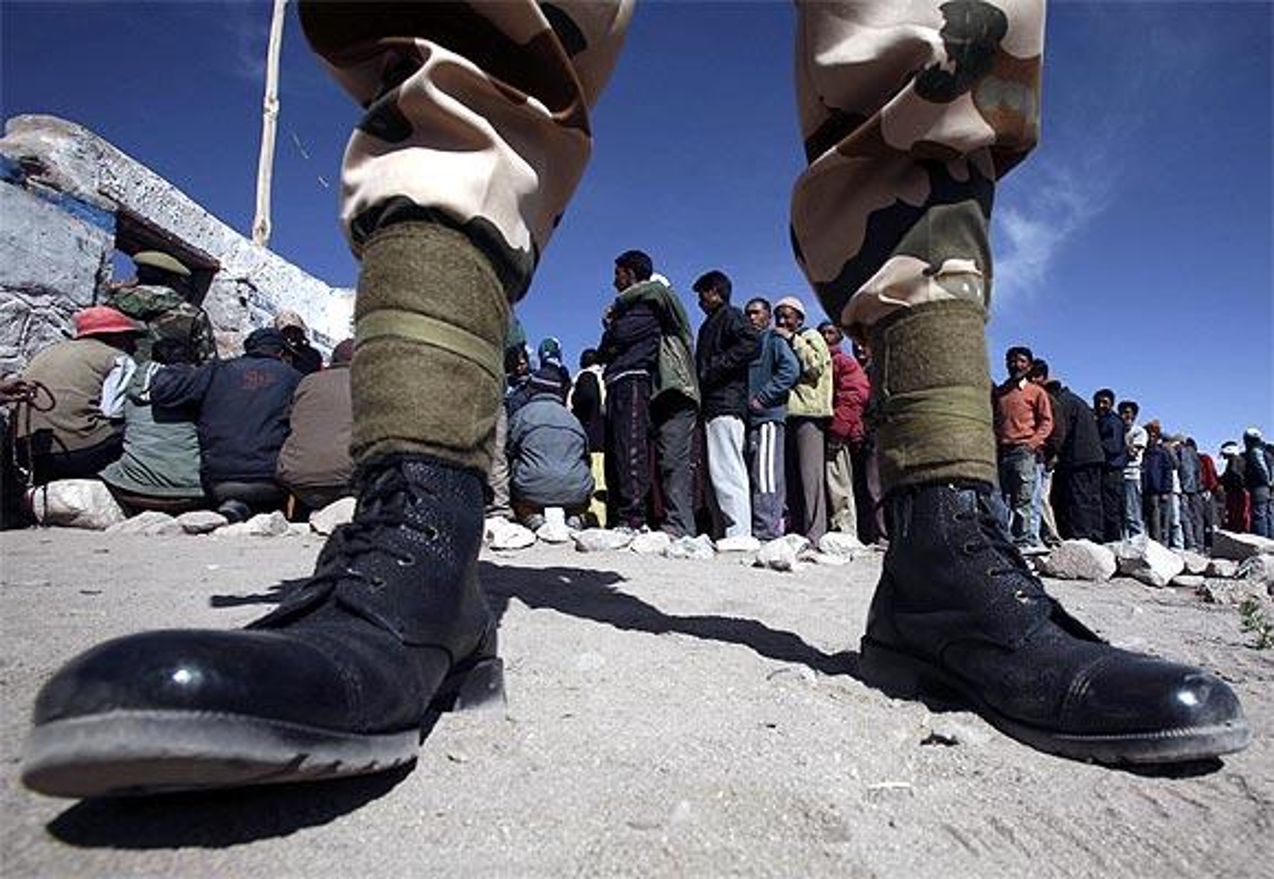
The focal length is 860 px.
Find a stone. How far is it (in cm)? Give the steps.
Pixel: (75, 504)
Edges: (31, 499), (126, 515)
Apparent span = √((126 − 31)² + (515 − 499)²) = 96 px
Real span ≈ 51.9 cm
Depth = focal length × real span / apparent span = 860 × 51.9 / 96 = 464.9 cm
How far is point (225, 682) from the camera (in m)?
1.05
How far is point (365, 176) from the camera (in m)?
1.48
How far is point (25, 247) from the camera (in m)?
6.17
